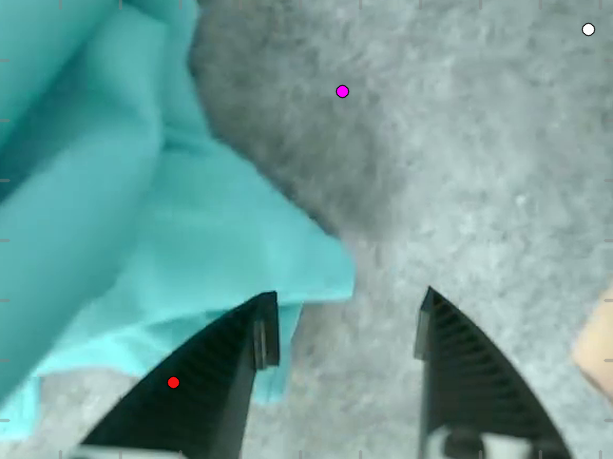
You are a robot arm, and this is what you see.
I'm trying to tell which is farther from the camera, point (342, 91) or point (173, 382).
Point (342, 91) is the more distant one.
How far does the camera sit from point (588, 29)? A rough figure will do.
I'd estimate 116 mm.
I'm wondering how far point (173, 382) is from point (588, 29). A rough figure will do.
About 126 mm, straight-line.
